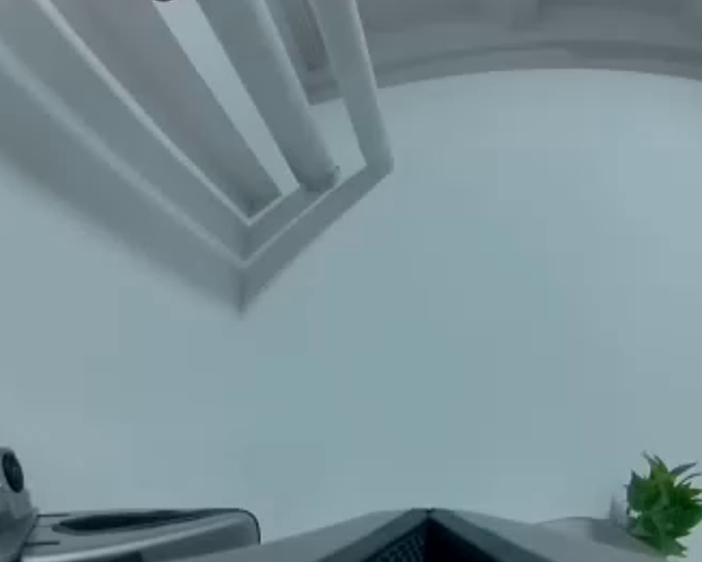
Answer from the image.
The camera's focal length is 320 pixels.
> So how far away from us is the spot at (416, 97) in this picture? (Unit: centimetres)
It's about 117.9 cm away.
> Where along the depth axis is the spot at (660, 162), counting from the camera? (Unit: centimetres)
The camera is 78.1 cm from the spot at (660, 162).
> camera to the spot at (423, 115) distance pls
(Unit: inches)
Depth: 44.3 in.
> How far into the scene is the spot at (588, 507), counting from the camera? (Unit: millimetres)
The spot at (588, 507) sits about 472 mm away.
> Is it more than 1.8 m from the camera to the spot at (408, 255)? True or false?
False.
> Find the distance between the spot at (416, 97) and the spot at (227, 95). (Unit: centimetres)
They're about 68.4 cm apart.
